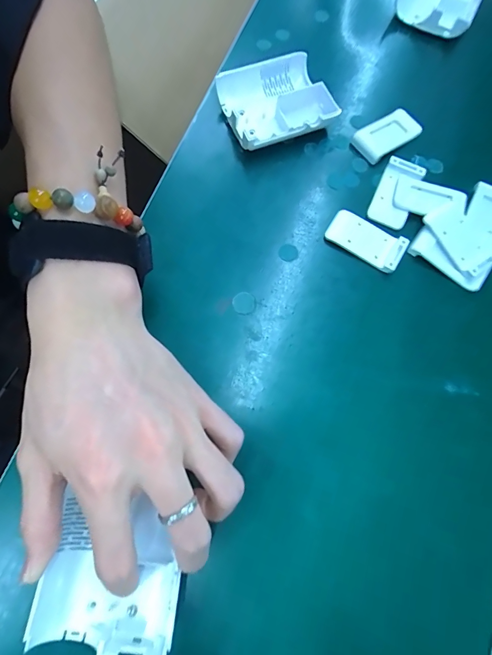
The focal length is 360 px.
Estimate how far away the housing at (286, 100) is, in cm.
28.6
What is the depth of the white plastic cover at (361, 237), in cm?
26.3
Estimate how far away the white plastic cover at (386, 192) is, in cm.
27.5
